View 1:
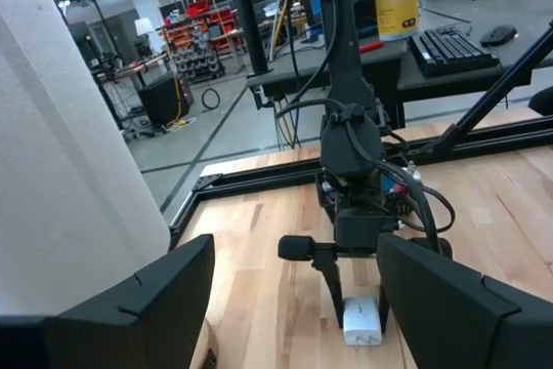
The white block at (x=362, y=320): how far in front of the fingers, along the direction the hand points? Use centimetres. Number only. 18.7
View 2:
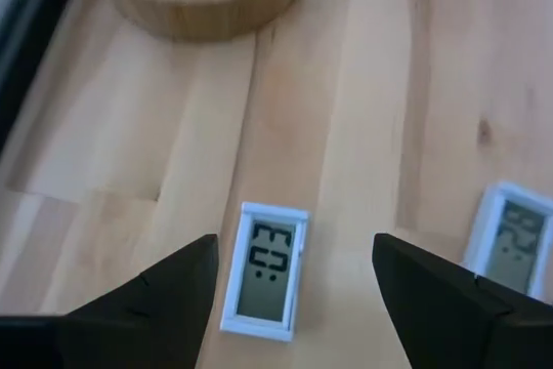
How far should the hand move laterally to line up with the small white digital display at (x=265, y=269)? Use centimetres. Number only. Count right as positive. -1.1
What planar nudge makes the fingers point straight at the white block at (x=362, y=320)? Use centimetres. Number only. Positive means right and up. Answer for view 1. (+8.9, -19.8)
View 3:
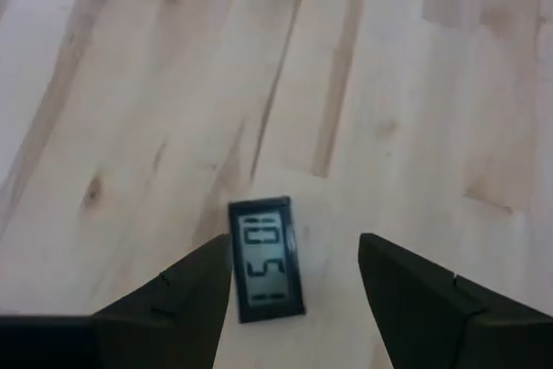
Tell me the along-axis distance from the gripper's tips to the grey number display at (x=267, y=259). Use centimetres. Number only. 5.0
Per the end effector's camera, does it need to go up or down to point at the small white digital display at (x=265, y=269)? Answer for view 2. down
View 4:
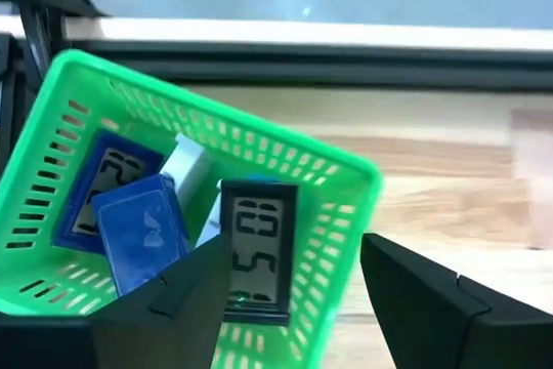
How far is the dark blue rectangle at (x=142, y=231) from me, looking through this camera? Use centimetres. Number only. 14.3
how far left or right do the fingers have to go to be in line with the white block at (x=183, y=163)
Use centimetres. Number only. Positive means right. -5.1
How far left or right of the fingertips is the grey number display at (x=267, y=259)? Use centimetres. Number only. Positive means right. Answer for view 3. -1.0
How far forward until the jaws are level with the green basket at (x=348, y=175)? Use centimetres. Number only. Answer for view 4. 4.9
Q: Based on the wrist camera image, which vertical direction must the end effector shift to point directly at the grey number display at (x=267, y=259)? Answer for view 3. down
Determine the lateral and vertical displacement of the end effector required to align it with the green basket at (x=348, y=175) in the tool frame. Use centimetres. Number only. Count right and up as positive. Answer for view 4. (+2.7, +0.8)
